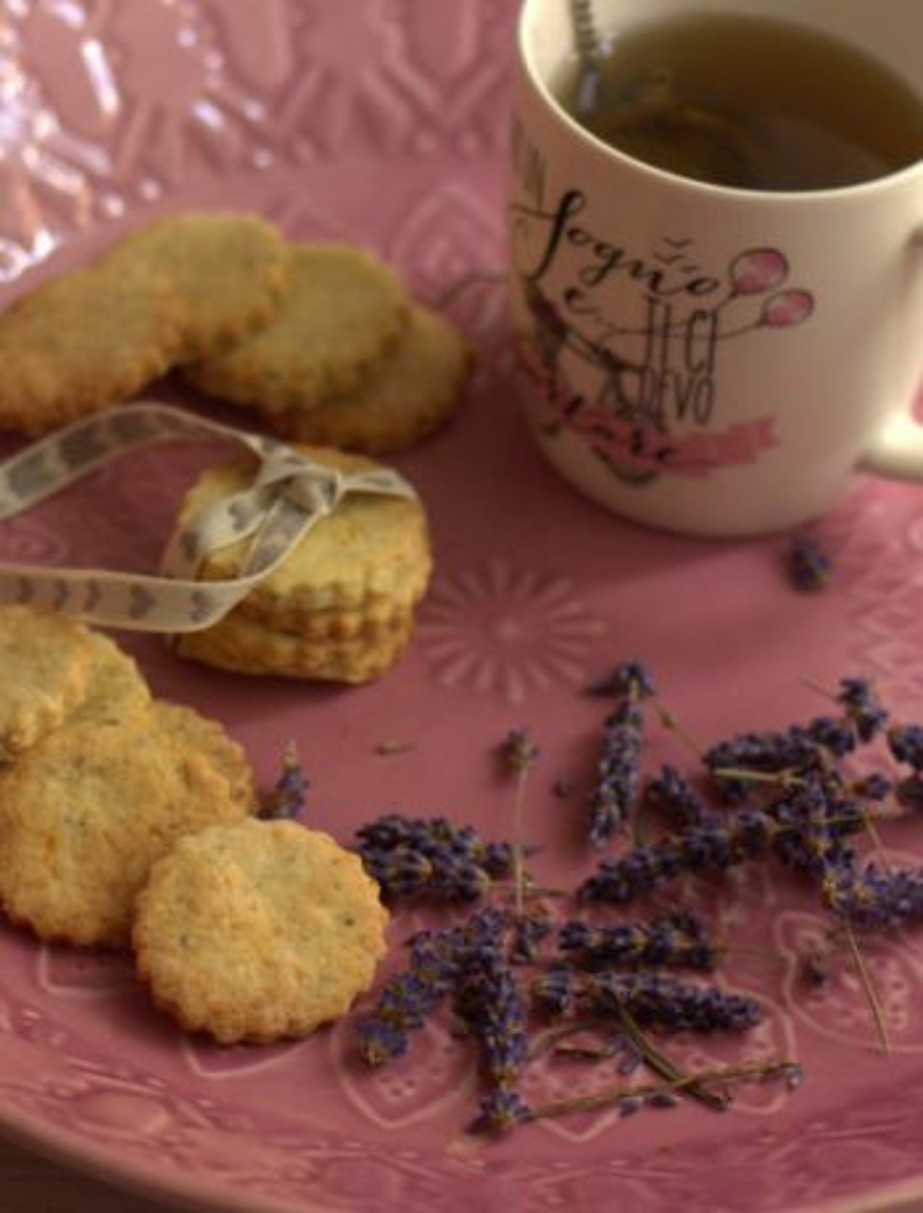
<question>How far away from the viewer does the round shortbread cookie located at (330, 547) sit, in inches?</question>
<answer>approximately 22.8 in</answer>
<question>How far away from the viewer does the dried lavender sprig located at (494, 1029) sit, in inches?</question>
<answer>approximately 20.9 in</answer>
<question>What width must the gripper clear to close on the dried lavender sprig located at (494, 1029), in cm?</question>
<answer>approximately 0.9 cm</answer>
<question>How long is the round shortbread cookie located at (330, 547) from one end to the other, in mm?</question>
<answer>approximately 49 mm</answer>
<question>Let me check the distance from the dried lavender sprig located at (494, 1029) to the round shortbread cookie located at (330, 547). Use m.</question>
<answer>approximately 0.104 m</answer>
